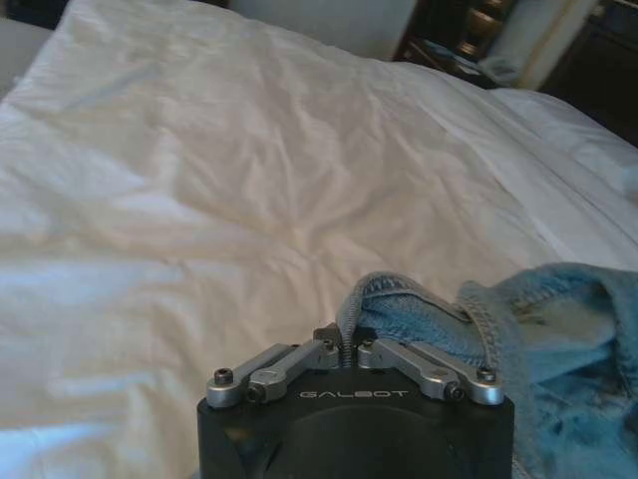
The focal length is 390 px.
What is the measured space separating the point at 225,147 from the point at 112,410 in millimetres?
481

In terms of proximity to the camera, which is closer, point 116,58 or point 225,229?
point 225,229

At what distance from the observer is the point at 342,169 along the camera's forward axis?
0.772m

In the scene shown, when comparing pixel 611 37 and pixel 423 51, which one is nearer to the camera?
pixel 611 37

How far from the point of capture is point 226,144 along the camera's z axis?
0.713 m

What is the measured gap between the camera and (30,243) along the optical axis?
42.5cm

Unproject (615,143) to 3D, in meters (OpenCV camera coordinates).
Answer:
(1.190, -0.405, 1.568)

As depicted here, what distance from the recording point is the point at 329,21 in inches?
132.05

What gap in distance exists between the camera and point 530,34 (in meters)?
2.271

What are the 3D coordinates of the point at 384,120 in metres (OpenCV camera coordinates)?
(0.184, -0.353, 1.122)

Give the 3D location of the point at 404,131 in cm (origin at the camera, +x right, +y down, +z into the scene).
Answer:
(23.6, -31.6, 110.0)

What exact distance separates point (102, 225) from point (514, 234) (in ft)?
2.537

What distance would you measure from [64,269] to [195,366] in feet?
0.557

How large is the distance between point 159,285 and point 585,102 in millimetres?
2209

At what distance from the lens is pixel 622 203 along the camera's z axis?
39.89 inches

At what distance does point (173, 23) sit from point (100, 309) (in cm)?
100.5

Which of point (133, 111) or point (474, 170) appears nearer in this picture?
point (133, 111)

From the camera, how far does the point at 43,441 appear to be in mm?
306

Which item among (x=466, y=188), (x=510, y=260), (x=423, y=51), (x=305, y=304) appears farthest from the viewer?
(x=423, y=51)

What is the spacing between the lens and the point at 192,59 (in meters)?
0.965

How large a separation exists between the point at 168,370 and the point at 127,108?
1.709ft

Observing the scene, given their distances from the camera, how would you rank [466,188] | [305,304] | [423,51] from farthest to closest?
[423,51] → [466,188] → [305,304]

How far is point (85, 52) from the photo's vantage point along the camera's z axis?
794 millimetres
